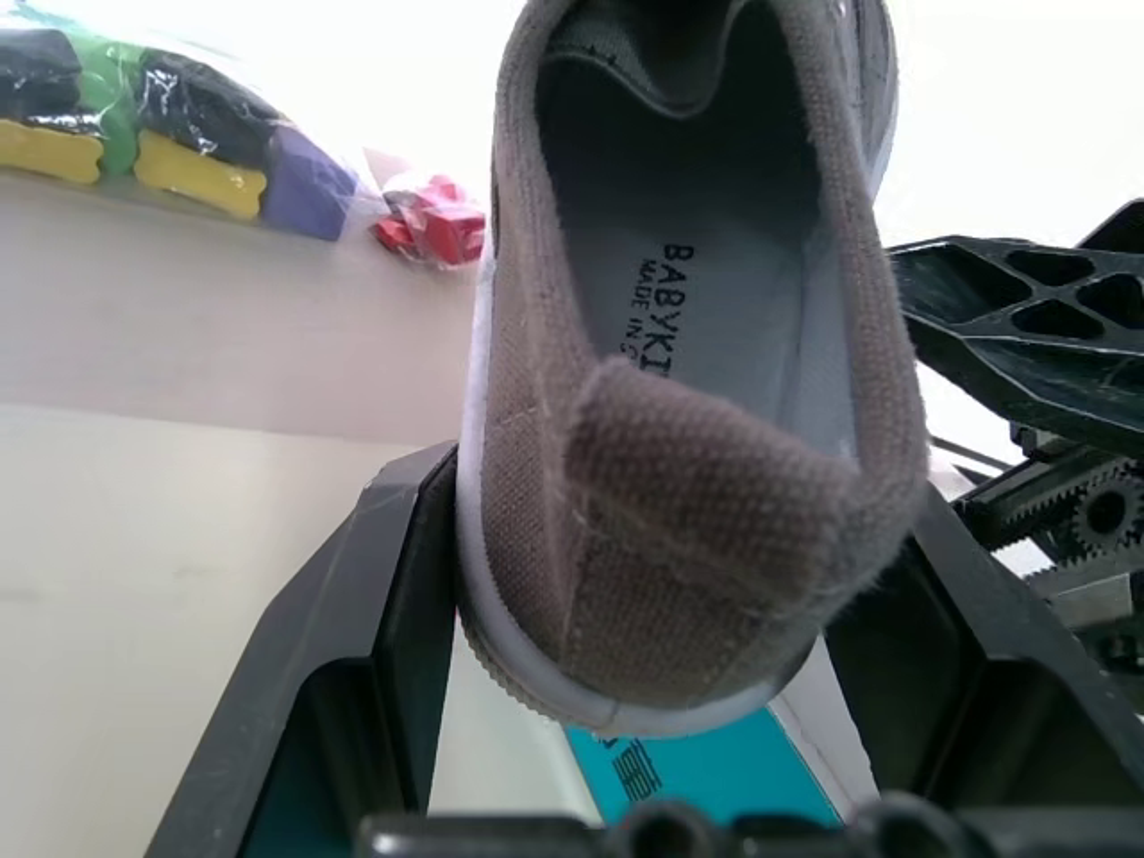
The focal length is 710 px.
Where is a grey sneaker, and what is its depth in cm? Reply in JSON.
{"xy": [692, 442], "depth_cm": 5.5}
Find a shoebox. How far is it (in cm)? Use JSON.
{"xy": [792, 758], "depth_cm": 20.0}
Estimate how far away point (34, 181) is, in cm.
36.5
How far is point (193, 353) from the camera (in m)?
0.329
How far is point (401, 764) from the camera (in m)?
0.068
